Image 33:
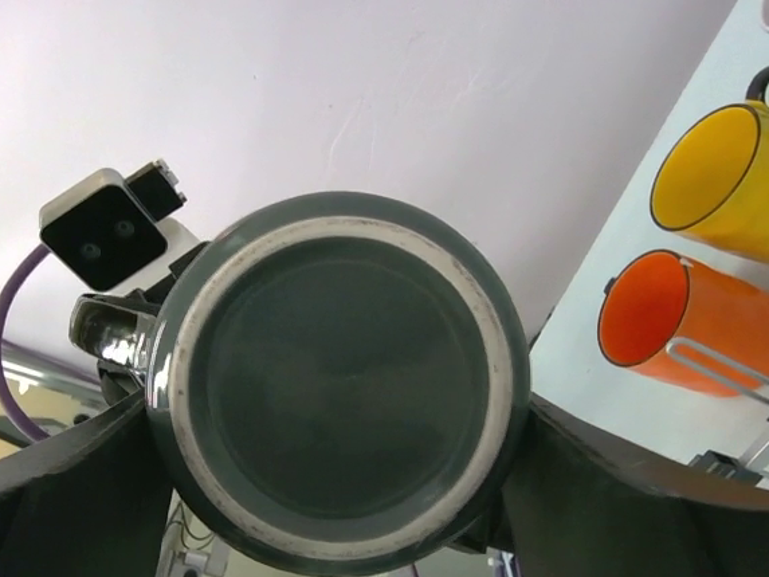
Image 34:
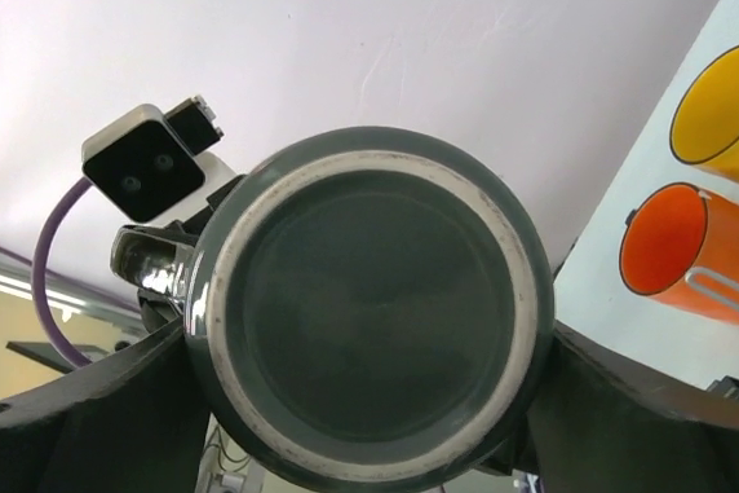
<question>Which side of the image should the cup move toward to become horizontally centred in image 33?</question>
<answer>Left</answer>
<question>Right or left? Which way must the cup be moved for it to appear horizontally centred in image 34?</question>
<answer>Left</answer>
